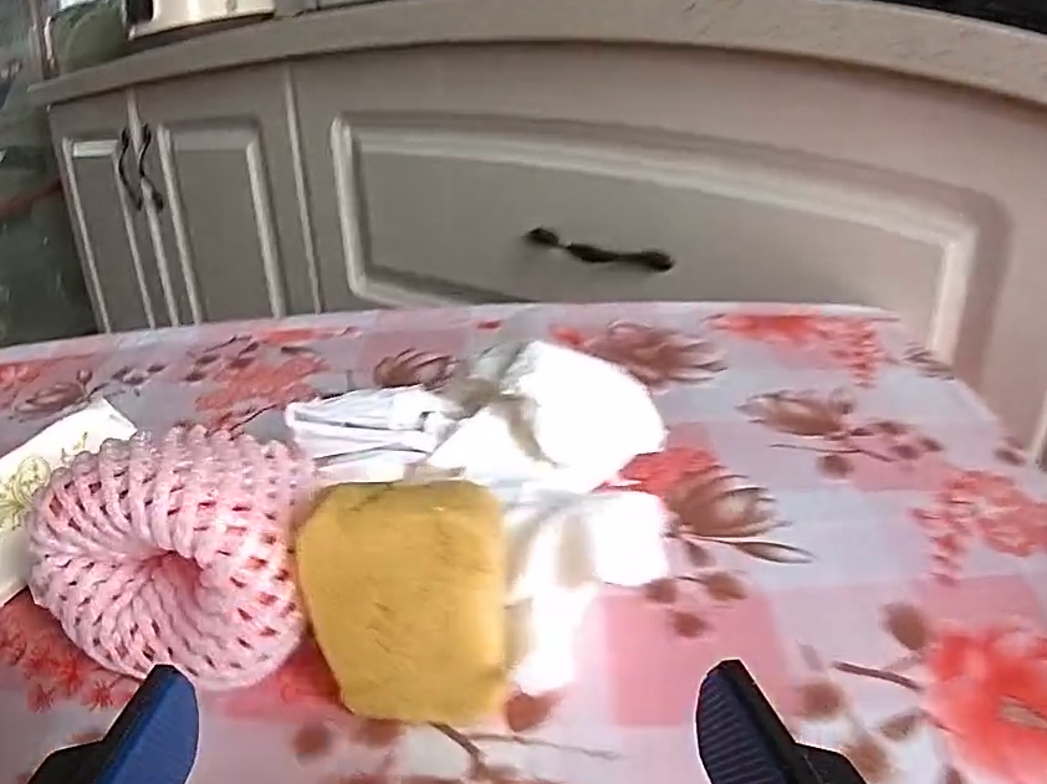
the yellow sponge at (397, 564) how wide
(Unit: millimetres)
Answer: 51
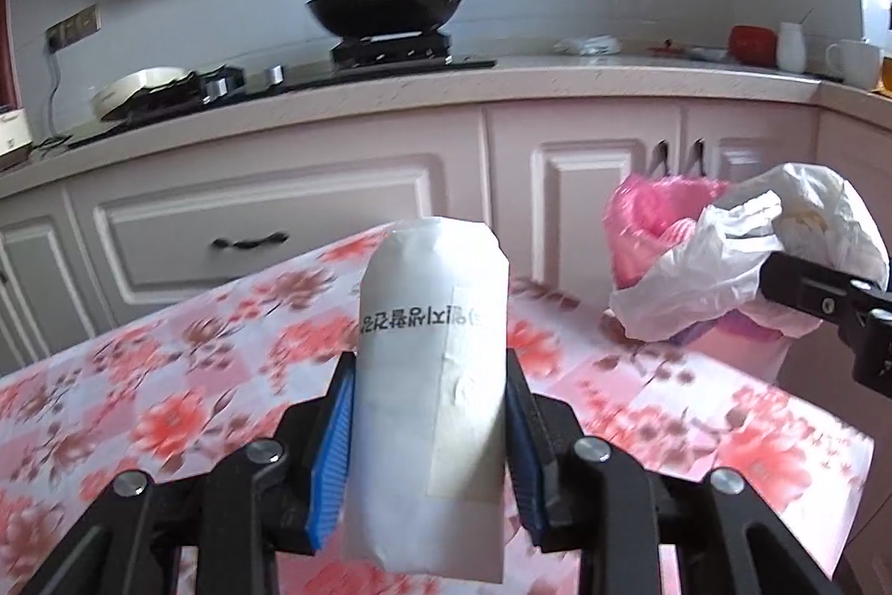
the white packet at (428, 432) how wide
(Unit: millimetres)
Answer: 35
